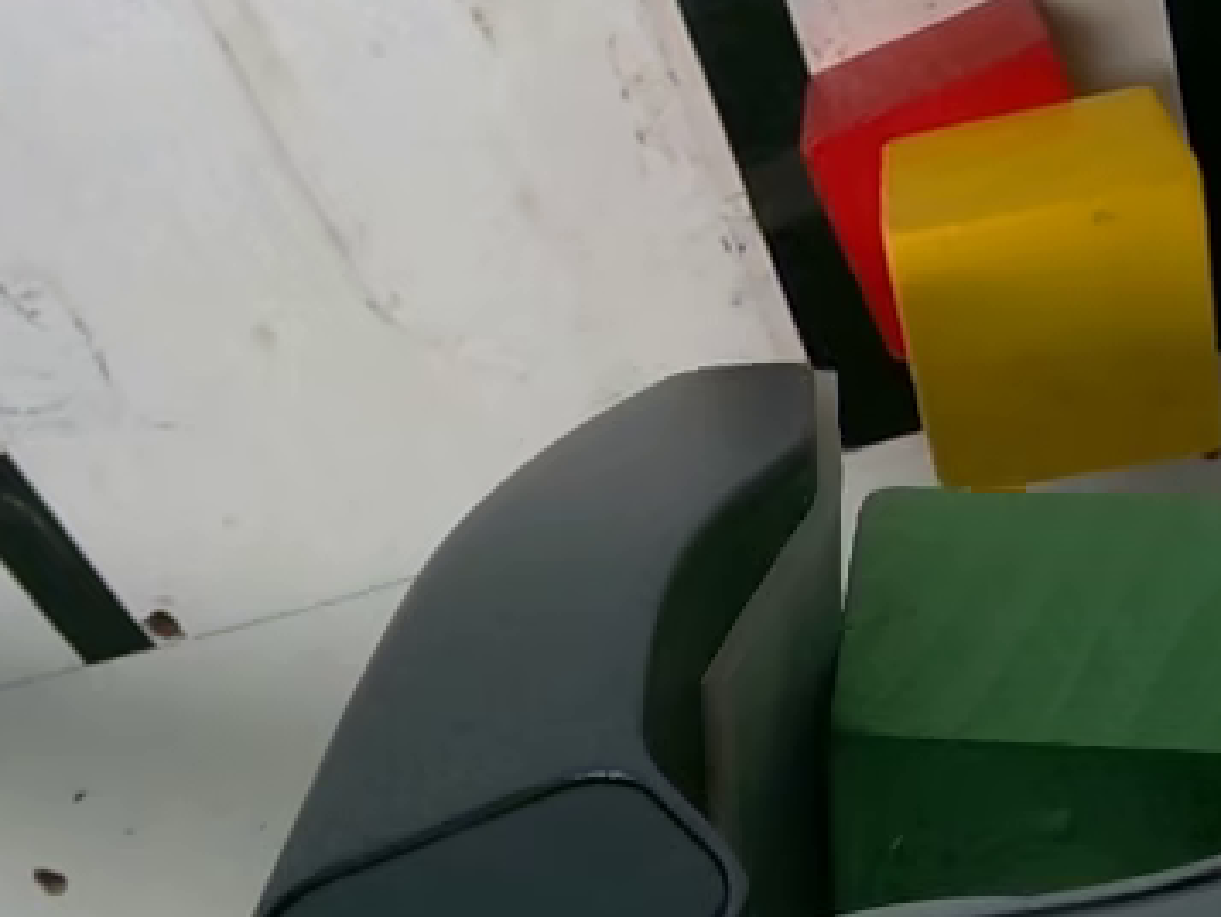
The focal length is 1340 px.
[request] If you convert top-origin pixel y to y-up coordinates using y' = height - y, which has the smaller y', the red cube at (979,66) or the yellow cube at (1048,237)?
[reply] the yellow cube
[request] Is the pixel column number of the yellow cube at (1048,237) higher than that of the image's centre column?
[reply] yes
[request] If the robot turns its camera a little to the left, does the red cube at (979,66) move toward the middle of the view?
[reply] no
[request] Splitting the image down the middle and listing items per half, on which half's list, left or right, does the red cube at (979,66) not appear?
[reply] left
